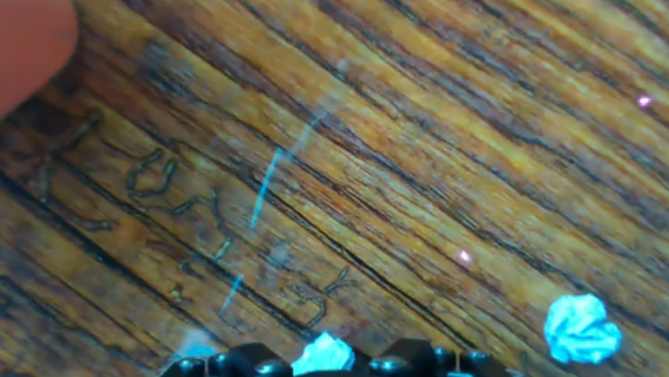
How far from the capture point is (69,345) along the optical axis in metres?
0.309

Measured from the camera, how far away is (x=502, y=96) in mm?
283

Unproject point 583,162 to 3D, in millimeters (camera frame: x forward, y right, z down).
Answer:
(287, 115, -12)

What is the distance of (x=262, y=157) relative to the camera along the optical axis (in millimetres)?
291

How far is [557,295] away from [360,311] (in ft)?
0.307

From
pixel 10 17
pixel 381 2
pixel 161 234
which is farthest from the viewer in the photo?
pixel 161 234

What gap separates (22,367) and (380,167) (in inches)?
7.88

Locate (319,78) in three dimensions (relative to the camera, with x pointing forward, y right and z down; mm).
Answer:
(284, -7, -50)

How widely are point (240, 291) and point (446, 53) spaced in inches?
5.81

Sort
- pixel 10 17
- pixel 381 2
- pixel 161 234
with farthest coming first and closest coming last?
pixel 161 234 → pixel 381 2 → pixel 10 17

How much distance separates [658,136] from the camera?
28.4 cm

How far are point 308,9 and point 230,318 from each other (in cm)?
15.0

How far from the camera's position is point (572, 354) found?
0.279 m

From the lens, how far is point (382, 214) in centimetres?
29.4

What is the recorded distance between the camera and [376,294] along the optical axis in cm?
30.0

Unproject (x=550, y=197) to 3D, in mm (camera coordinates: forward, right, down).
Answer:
(290, 100, 4)

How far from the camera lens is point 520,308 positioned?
0.299m

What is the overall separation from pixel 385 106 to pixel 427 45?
0.033 metres

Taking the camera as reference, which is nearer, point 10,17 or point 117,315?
point 10,17

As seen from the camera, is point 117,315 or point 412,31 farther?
point 117,315

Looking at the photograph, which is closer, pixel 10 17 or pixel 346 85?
pixel 10 17

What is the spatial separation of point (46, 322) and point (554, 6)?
0.280 metres

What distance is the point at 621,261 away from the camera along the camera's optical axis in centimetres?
29.4
